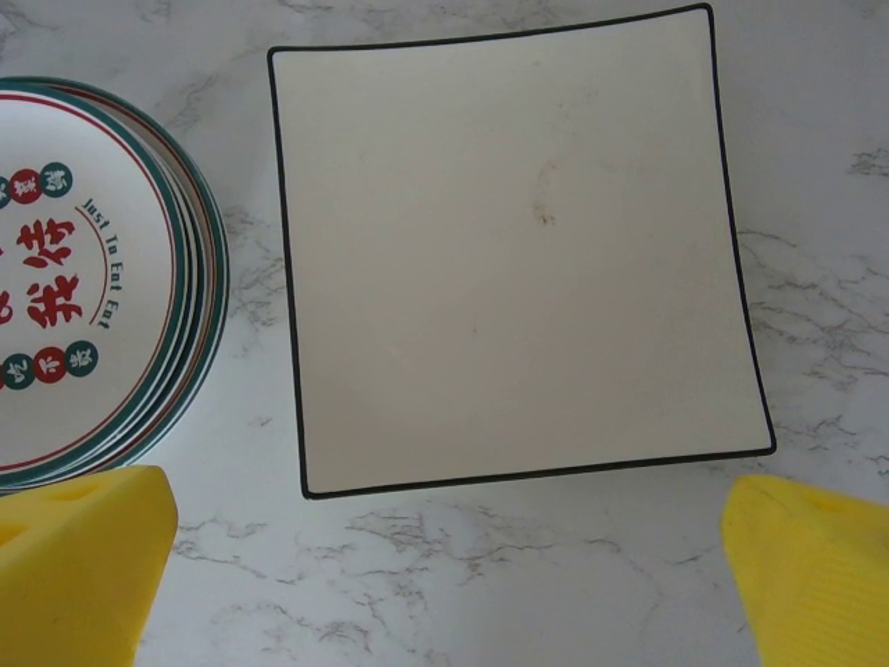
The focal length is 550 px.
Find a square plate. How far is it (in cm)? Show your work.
Location: (514, 250)
Endpoints: (286, 273), (733, 229)
Size in pixels = sqrt((733 - 286)^2 + (273 - 229)^2) = 449 px
Actual size: about 21.8 cm
Depth = focal length * actual size / size in pixels = 550 * 21.8 / 449 = 26.7 cm
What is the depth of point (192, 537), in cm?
26.7
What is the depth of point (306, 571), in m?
0.265
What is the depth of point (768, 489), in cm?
8.4
